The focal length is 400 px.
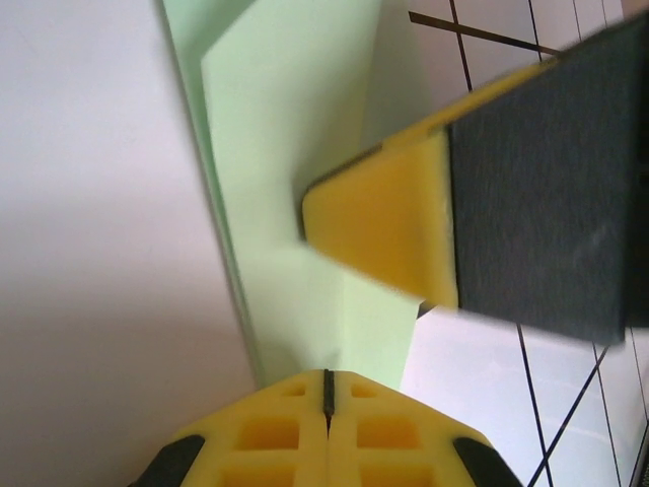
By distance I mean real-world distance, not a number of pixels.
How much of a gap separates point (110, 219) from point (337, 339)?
62mm

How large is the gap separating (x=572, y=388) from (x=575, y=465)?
0.130 feet

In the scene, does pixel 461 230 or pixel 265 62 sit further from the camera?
pixel 265 62

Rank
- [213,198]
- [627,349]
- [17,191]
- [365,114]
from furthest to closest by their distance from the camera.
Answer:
[627,349]
[365,114]
[213,198]
[17,191]

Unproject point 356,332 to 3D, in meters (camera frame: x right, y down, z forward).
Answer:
(0.009, 0.024, 0.112)

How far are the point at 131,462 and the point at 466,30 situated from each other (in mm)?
195

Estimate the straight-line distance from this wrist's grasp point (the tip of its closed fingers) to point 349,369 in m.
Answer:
0.02

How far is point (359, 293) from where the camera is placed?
0.374ft

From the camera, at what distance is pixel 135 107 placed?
0.253 feet

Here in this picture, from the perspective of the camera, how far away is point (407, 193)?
0.245 ft

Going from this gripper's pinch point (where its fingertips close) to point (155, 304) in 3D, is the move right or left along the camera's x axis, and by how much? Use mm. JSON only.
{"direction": "left", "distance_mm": 33}

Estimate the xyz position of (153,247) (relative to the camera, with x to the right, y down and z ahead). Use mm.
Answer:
(-33, 0, 77)

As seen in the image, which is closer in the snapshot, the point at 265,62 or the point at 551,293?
the point at 551,293

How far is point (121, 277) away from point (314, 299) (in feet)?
0.15

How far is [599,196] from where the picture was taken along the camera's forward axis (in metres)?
0.07

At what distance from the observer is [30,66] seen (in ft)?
0.22

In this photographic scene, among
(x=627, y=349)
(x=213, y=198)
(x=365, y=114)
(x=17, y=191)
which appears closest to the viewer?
(x=17, y=191)

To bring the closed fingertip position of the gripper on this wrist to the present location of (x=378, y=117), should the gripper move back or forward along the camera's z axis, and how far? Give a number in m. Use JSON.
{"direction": "forward", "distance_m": 0.032}

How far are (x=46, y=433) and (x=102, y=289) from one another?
2.4cm

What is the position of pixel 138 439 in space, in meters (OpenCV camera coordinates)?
(-0.034, 0.035, 0.072)

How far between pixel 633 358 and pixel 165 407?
375 millimetres

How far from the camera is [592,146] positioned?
6.7cm

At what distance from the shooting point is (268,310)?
0.306 feet

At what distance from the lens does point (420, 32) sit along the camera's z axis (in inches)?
5.85

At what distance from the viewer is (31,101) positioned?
0.07 m

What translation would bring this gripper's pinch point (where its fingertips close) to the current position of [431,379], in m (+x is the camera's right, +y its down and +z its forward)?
(0.035, 0.011, 0.040)
